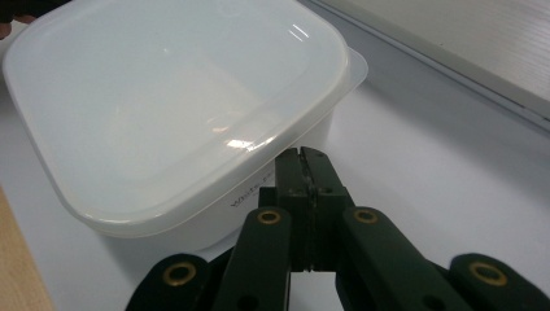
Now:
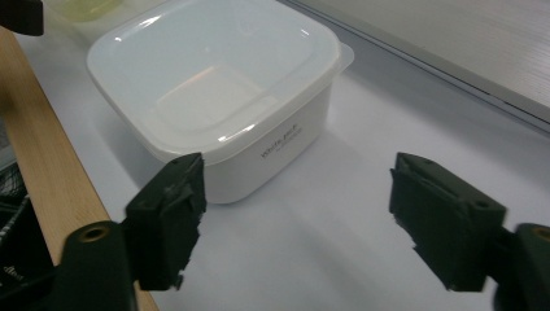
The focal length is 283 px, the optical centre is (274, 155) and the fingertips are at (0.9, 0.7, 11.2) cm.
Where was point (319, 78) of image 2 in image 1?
[319, 102]
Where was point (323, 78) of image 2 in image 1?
[325, 102]
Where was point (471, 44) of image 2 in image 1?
[501, 40]
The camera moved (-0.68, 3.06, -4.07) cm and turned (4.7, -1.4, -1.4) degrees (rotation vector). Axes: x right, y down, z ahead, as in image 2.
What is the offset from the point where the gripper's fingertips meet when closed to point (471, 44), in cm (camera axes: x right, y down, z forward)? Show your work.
Match in image 1: (501, 40)
Lens distortion: small
Corrected for the turn = (501, 40) rotated by (-4.7, 1.4, 1.4) degrees = (508, 70)
Parallax in x = 508 - 471 = 37 px
Pixels from centre = 508 - 274 = 234 px
Depth = (focal length × move right - pixels from centre × move ahead) / parallax = (283 × (-0.68) - 234 × (-4.07)) / 37 = (-192.44 - (-952.38)) / 37 = 759.94 / 37 = 20.5 cm
Right of the camera = (x - centre x) × depth / focal length = (471 - 274) × 20.5 / 283 = 14.3 cm
Down from the camera = (y - centre y) × depth / focal length = (44 - 155) × 20.5 / 283 = -8.0 cm
Offset = (right, down, depth) - fingertips = (14.3, -8.0, 20.5) - (0.9, 0.7, 11.2) = (13.4, -8.7, 9.3) cm
If I closed now, would that point be between the fingertips? no
